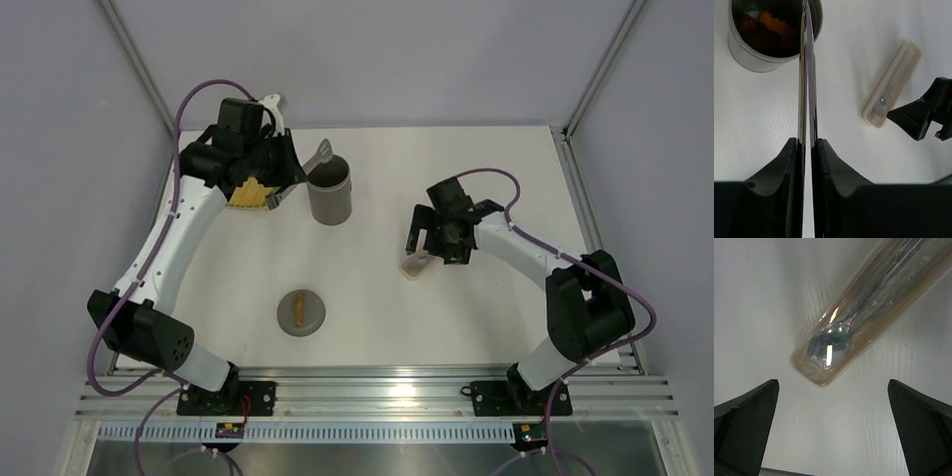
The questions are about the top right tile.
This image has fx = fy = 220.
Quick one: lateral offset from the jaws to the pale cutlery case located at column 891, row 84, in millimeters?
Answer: Right 170 millimeters
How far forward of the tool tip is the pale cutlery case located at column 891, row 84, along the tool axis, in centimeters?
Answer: 27.6 centimeters
